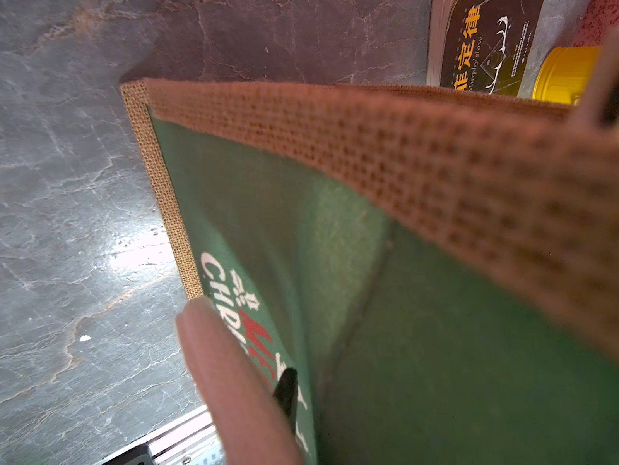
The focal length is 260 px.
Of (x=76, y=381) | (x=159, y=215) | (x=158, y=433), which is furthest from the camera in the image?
(x=158, y=433)

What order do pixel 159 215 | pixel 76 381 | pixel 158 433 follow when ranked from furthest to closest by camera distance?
pixel 158 433, pixel 76 381, pixel 159 215

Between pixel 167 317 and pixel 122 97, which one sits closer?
pixel 122 97

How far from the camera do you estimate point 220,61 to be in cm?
19.3

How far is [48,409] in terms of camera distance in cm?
23.1

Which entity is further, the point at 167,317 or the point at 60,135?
the point at 167,317

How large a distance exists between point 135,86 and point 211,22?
0.065 meters

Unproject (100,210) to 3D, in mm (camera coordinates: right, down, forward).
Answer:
(-147, -14, 193)

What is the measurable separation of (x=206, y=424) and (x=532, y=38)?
0.683 metres

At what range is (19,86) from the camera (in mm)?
151

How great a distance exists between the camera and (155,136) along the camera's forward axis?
18.3cm

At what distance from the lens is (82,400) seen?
0.799ft

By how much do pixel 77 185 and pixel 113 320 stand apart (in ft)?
0.359

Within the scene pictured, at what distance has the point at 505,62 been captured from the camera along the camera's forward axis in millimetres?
354

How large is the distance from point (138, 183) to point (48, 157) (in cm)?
4.7

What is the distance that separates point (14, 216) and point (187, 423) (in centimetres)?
27.4

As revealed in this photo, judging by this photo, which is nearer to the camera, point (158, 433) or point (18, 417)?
point (18, 417)

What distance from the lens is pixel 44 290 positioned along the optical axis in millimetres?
195

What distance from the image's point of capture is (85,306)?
213 mm

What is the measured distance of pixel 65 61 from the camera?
0.510 feet

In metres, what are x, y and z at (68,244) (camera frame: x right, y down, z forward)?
(-0.168, 0.008, 0.191)

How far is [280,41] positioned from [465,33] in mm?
230

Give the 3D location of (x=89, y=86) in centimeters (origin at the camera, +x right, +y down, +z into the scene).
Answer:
(-13.3, -8.3, 16.4)
